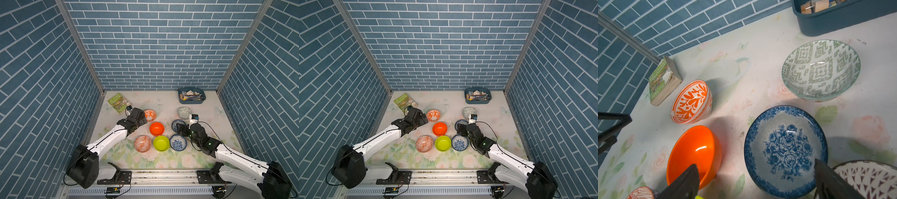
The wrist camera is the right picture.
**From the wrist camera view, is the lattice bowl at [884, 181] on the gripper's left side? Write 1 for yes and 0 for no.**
0

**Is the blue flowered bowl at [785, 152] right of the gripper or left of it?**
Right.

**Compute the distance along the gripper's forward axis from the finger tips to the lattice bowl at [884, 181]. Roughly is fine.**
Close to 0.02m.

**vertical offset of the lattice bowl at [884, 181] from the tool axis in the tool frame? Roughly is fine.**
Around 0.05m down, I think.

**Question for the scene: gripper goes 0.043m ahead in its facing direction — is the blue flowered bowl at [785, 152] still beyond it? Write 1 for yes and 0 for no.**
1

